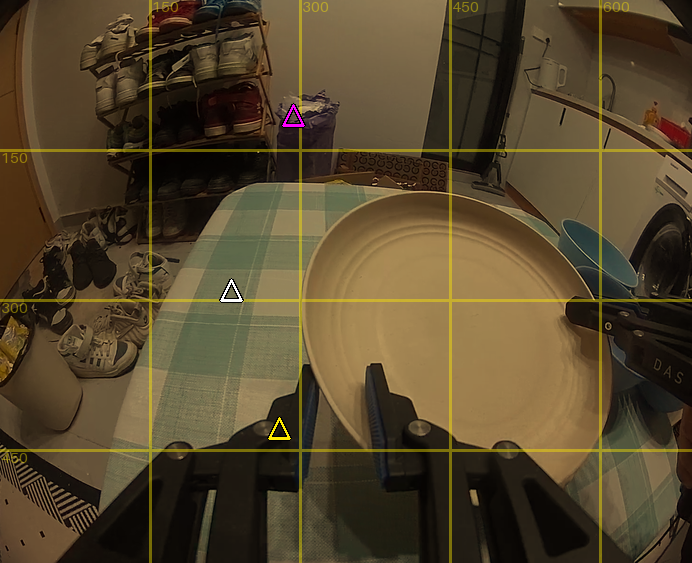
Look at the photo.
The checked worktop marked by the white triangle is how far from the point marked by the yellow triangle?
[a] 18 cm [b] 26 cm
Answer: b
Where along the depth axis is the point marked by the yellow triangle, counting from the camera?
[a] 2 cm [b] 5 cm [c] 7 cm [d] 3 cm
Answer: c
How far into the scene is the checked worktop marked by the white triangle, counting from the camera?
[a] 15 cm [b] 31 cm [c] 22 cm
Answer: b
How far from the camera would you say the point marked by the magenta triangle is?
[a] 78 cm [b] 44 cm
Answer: a
